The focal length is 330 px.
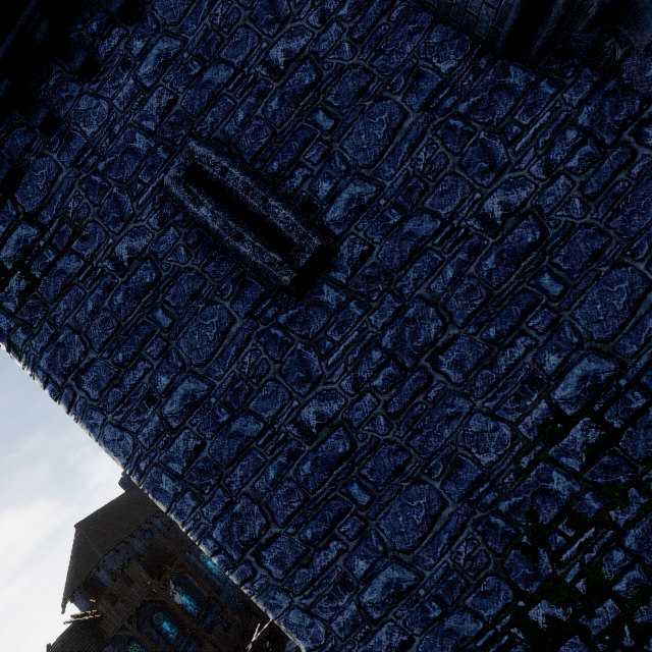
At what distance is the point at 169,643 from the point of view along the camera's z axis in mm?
28500

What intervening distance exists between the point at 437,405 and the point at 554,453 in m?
1.44

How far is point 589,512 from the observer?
382 centimetres

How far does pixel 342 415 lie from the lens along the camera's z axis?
425 cm

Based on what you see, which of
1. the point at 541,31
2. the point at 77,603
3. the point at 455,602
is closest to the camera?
the point at 541,31

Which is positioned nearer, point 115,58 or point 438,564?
point 438,564

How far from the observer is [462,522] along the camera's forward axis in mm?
4020

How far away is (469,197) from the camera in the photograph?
4066mm

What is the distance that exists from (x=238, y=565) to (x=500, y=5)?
750cm

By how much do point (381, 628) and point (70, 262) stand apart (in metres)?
6.63

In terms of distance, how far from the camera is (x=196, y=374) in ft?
15.0

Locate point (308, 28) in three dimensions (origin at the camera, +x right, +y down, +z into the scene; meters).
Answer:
(-0.24, -4.02, 4.40)

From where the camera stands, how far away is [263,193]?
13.9ft

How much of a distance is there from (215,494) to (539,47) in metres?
6.80

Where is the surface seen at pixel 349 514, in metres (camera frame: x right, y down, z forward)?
(0.31, 2.45, 4.22)

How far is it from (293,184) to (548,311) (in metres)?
3.59

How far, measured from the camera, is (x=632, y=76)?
3.73m

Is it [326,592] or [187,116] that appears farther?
[187,116]

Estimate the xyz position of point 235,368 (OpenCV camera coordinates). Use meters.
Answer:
(-1.24, 0.58, 4.48)

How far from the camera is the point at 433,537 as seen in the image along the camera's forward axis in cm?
407

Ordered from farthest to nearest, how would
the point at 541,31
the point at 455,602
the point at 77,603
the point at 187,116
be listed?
1. the point at 77,603
2. the point at 187,116
3. the point at 455,602
4. the point at 541,31

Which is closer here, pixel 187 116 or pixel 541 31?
pixel 541 31

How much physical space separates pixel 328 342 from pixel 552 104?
3985 millimetres
